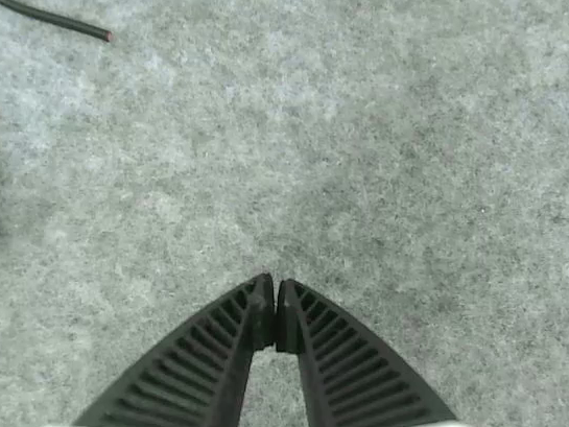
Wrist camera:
**Question:** Give me the depth of the spot at pixel (141, 51). Answer in inches. Answer in a sentence.
**Answer:** It's roughly 6.6 inches from the lens.

**Question:** How far does the spot at pixel (163, 64) lie from the point of view of this shot in inches? Tell me briefly.
**Answer:** Close to 6.6 inches.

**Question:** Estimate how far the spot at pixel (447, 390) lies from the spot at pixel (108, 43) in the physical scene. Answer in inches. Tell me briefly.
**Answer:** approx 6.7 inches

**Question:** What's the distance to the spot at pixel (62, 291) from the camera position in inches? Answer in a sentence.
**Answer:** I'd say 6.3 inches.

**Question:** the depth at the spot at pixel (79, 223) in inches? Tell me briefly.
**Answer:** 6.4 inches.

**Question:** depth of the spot at pixel (108, 43)
Answer in inches. Answer in a sentence.
**Answer:** The depth is 6.6 inches.

**Question:** please estimate depth for the spot at pixel (173, 113)
Answer in inches. Tell me briefly.
**Answer:** Roughly 6.6 inches.

**Question:** How far back from the lens is the spot at pixel (447, 390) in inches? Tell me briefly.
**Answer:** Estimated at 6.3 inches.

